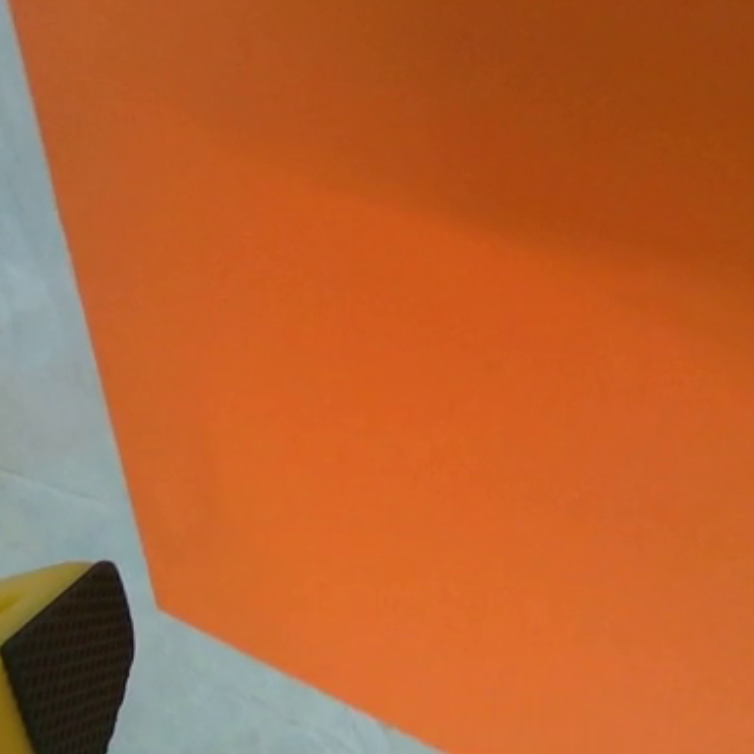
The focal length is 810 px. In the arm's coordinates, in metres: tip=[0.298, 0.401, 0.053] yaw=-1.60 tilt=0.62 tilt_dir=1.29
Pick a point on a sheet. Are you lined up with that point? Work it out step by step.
Sheet: pixel (574, 255)
Spot straight below the gripper: (597, 459)
Offset right in the picture ≈ -0.005 m
Offset up in the picture ≈ 0.032 m
Picture right, in the arm's axes = (cos(yaw), sin(yaw)) = (cos(-1.60), sin(-1.60)) = (-0.029, -1.000)
Picture up, in the arm's axes = (-sin(yaw), cos(yaw)) = (1.000, -0.029)
Move = offset right · picture right + offset up · picture up = -0.005 · (-0.029, -1.000) + 0.032 · (1.000, -0.029) = (0.032, 0.004) m
New position = tip + move = (0.298, 0.401) + (0.032, 0.004) = (0.330, 0.405) m
Distance to move = √(0.032² + 0.004²) = 0.032 m
Lined up (within 0.02 m)? 0.032 ≥ 0.02, so no
